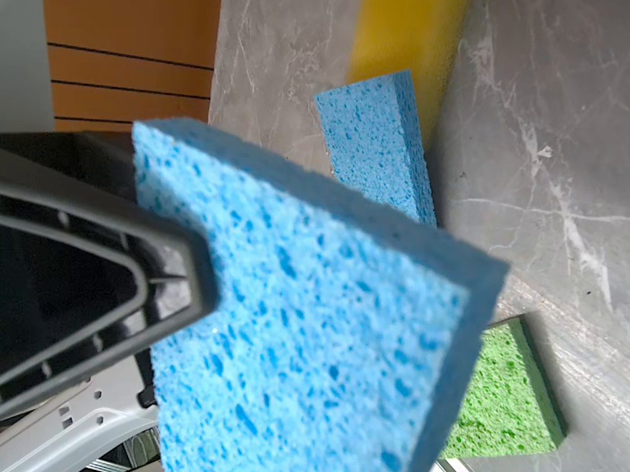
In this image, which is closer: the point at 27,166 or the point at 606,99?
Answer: point at 27,166
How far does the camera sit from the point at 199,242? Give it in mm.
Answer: 84
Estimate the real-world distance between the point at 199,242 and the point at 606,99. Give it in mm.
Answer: 220
